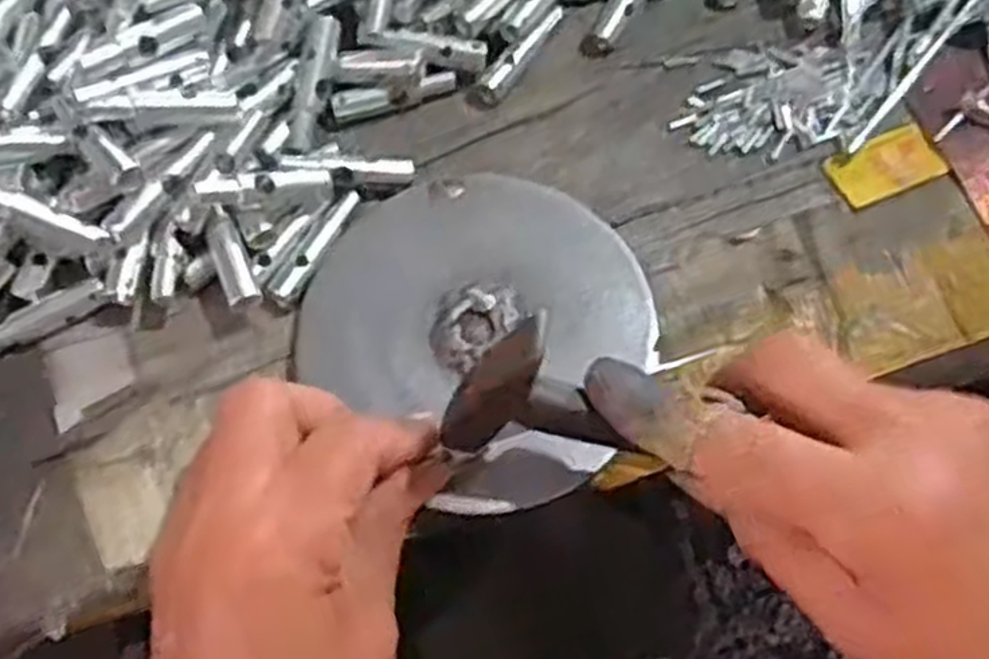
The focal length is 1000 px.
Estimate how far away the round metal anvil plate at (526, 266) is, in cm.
36.0
